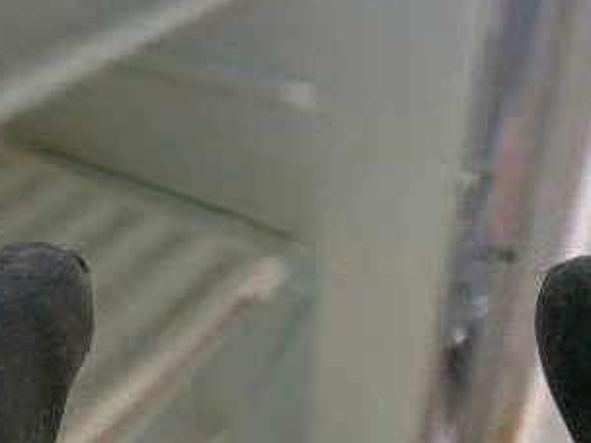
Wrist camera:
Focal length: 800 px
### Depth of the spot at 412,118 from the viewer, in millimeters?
The camera is 417 millimetres from the spot at 412,118.

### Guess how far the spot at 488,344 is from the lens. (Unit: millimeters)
472 millimetres or so.

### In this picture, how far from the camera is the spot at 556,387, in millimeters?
Approximately 100 millimetres.

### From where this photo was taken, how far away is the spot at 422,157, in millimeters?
Maybe 427 millimetres.

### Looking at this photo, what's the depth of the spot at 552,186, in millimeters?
401 millimetres or so.

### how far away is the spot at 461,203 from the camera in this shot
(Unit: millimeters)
Maybe 435 millimetres.

